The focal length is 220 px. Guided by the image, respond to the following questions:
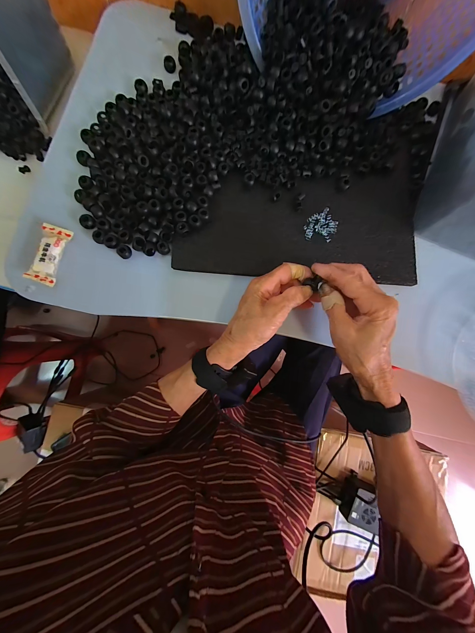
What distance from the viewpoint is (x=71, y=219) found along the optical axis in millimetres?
292

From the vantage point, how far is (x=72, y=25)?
1.360ft

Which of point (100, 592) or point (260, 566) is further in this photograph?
point (260, 566)

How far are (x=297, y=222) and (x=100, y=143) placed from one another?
284 millimetres

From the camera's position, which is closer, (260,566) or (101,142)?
(260,566)

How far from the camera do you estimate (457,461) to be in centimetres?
128.1

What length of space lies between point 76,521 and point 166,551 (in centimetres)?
7.4

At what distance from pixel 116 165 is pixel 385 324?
38.4 cm

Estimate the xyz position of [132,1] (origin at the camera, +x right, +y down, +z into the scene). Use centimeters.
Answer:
(-15.7, -47.2, 33.5)

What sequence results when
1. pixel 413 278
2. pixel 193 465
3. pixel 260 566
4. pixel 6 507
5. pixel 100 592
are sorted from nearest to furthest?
1. pixel 100 592
2. pixel 6 507
3. pixel 260 566
4. pixel 193 465
5. pixel 413 278

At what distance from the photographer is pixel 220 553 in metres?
0.198

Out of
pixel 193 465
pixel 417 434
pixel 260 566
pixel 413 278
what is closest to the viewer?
pixel 260 566

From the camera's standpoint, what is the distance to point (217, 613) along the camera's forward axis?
15.6 centimetres

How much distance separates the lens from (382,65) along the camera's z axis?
0.293m

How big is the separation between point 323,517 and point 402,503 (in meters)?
0.377

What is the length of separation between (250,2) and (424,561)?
61.4 centimetres

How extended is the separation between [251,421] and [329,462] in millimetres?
232

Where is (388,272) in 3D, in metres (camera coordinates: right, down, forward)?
(0.207, -0.061, 0.306)

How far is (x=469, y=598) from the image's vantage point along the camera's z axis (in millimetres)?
194

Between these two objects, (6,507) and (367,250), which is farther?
(367,250)

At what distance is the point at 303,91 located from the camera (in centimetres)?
29.9

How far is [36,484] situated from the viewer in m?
0.206

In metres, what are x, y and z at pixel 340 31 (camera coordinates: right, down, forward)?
(0.126, -0.351, 0.274)
